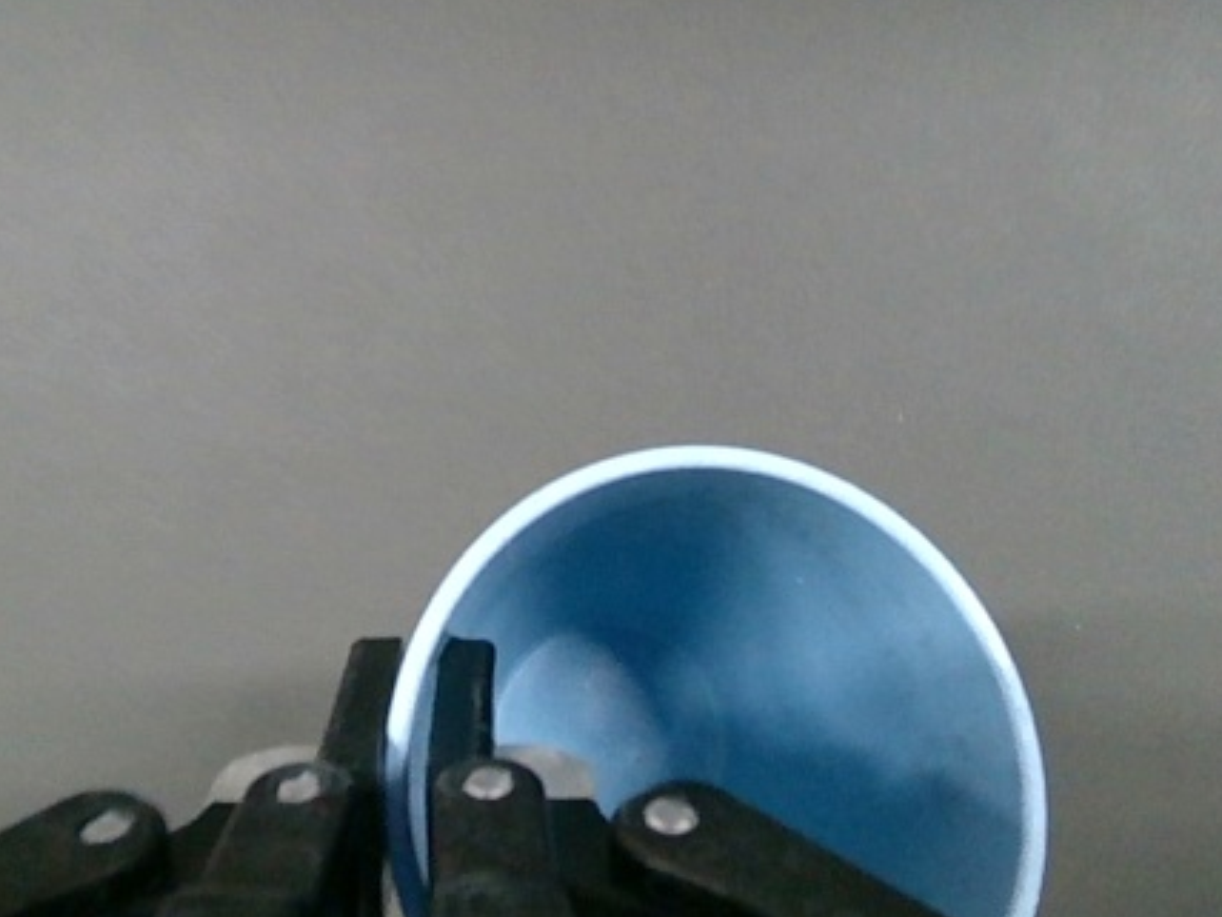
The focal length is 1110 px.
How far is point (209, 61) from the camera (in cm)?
39.8
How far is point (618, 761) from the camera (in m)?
0.216
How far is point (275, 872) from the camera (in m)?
0.102
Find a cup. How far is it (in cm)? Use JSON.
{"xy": [775, 669], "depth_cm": 19.5}
